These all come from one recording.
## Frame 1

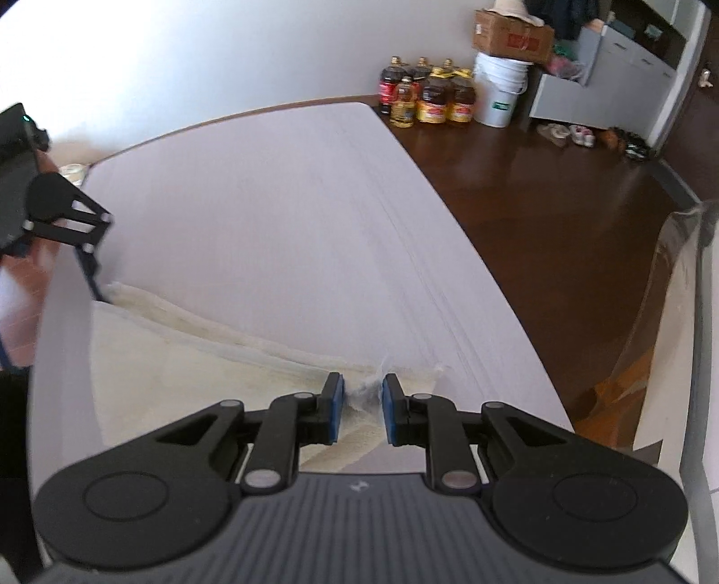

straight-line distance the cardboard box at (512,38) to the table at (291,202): 177cm
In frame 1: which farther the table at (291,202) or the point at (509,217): The point at (509,217)
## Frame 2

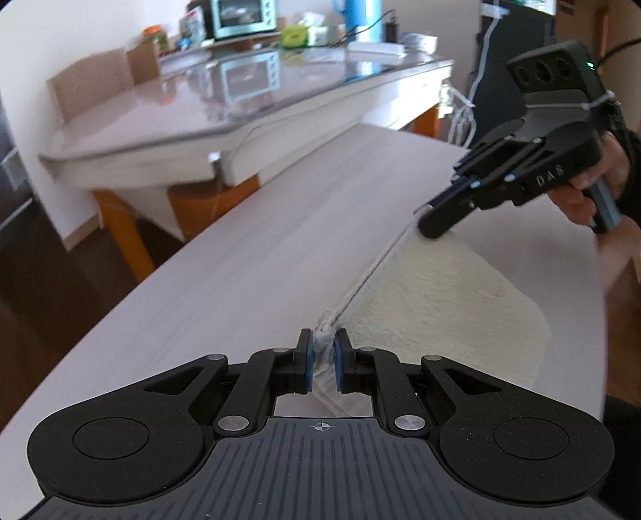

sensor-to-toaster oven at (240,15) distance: 121cm
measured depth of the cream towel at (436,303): 19cm
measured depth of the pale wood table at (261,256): 26cm
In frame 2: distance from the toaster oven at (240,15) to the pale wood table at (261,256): 174cm
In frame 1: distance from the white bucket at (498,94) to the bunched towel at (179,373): 199cm
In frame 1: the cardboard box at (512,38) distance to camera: 118cm
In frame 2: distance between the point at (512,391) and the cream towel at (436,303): 13cm
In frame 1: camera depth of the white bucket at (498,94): 149cm
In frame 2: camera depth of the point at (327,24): 78cm
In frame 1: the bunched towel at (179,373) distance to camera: 19cm
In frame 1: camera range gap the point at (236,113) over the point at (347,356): 131cm
